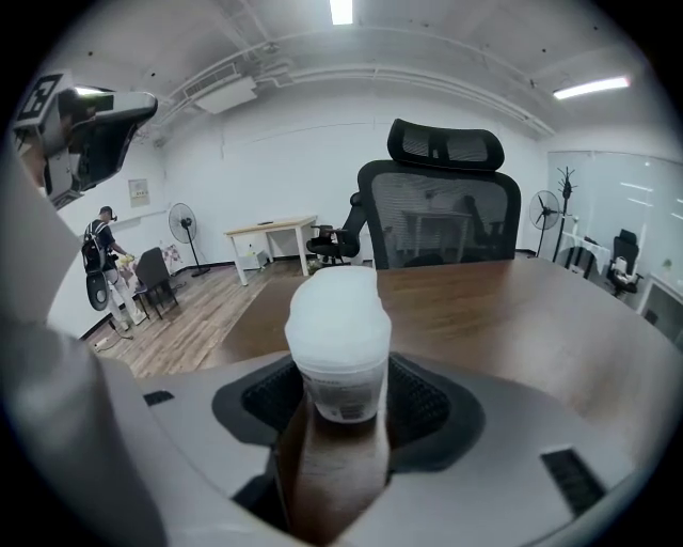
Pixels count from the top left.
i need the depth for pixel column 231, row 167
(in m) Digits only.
2.10
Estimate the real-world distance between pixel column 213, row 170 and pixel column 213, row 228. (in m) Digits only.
1.07
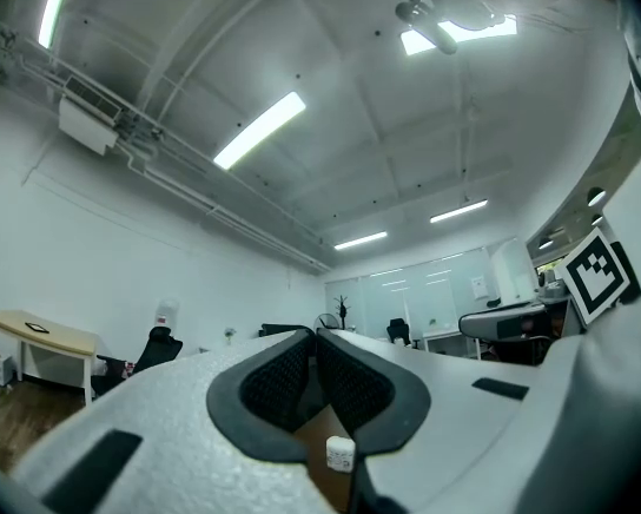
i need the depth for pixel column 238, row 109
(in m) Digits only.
1.76
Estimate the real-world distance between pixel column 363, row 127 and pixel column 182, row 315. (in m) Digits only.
3.79
